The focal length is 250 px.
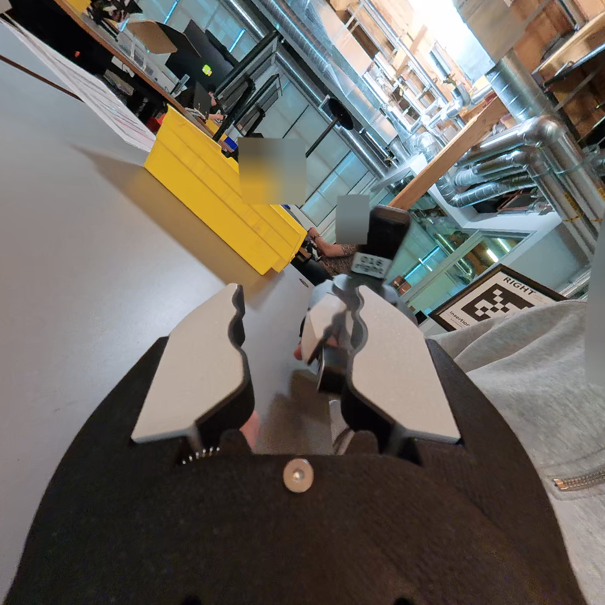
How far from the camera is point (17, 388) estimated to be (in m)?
0.107

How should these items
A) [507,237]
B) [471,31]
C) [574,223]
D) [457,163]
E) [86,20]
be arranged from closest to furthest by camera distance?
[86,20] → [471,31] → [574,223] → [457,163] → [507,237]

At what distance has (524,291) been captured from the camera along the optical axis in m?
0.808

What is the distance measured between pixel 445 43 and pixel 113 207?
10.164 ft

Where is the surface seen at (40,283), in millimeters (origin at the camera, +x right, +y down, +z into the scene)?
(-153, -11, 148)

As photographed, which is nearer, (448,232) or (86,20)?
(86,20)

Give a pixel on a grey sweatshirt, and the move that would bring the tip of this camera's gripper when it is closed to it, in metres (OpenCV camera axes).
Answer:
[523,376], offset (0.240, 0.089, 0.129)

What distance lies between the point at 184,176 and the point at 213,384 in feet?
1.456

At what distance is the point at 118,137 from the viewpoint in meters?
0.438

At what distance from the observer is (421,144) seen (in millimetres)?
3580

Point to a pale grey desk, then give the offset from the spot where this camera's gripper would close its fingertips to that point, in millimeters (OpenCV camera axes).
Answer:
(82, 278), offset (-147, -7, 27)

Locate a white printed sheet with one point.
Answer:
(98, 98)

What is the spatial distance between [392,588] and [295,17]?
245.12 inches

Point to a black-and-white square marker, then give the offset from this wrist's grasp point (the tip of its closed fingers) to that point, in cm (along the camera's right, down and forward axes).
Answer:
(491, 304), offset (61.7, 1.6, 68.4)

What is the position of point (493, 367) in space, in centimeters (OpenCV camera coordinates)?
(22.8, 7.8, 30.3)

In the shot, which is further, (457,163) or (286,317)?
(457,163)

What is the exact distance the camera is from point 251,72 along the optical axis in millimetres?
1031

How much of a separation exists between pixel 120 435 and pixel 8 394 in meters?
0.089

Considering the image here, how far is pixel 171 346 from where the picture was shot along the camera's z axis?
86mm

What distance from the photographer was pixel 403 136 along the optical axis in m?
4.210

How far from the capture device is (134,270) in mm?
217
